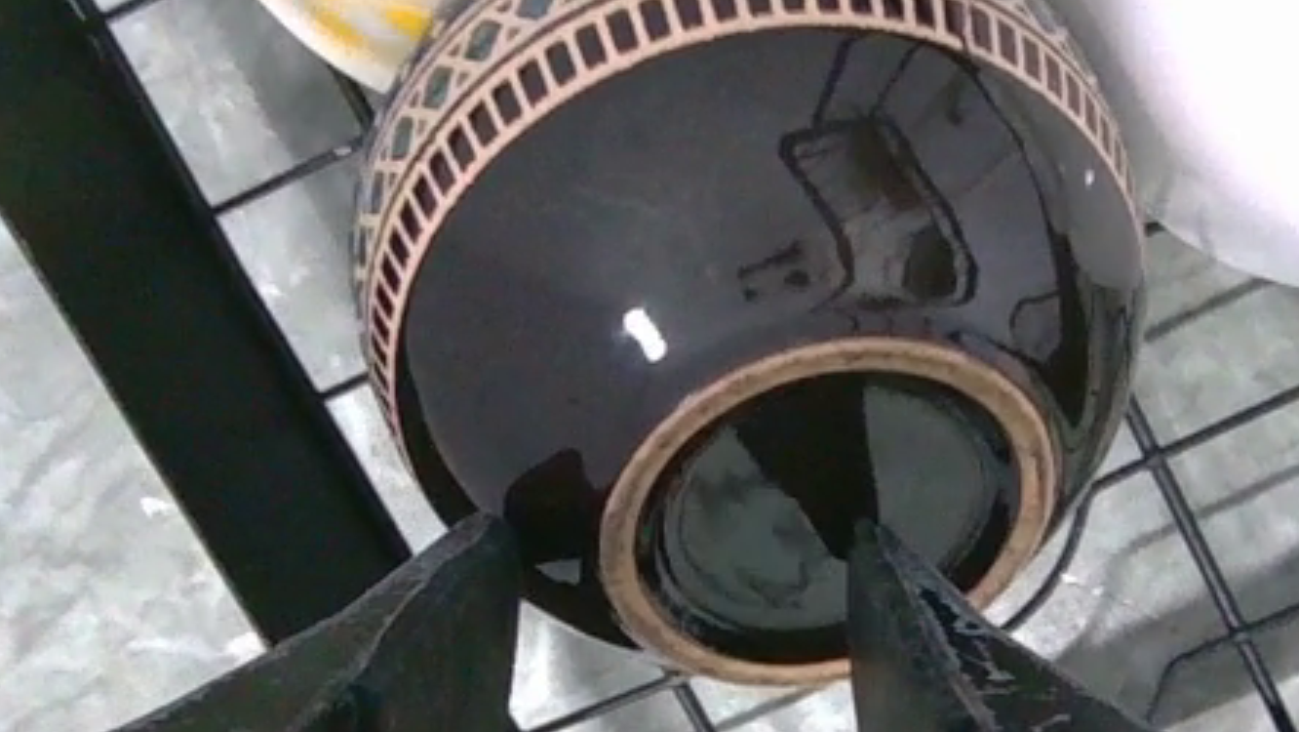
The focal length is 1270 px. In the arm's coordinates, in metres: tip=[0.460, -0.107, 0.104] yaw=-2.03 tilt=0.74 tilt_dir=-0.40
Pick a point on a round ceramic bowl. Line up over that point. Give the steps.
Round ceramic bowl: at (750, 226)
Where the gripper would land: (682, 542)
Error right in the picture: about 0.009 m
Error up in the picture: about 0.037 m
Picture right, in the arm's axes = (cos(yaw), sin(yaw)) = (cos(-2.03), sin(-2.03)) = (-0.443, -0.896)
Picture up, in the arm's axes = (-sin(yaw), cos(yaw)) = (0.896, -0.443)
Move = error right * picture right + error up * picture up = 0.009 * (-0.443, -0.896) + 0.037 * (0.896, -0.443) = (0.029, -0.024) m
Goal = tip + move = (0.460, -0.107) + (0.029, -0.024) = (0.489, -0.131) m
Length of the move = sqrt(0.029^2 + (-0.024)^2) = 0.038 m
Lined up before the move (within 0.02 m)? 0.038 >= 0.02, so no
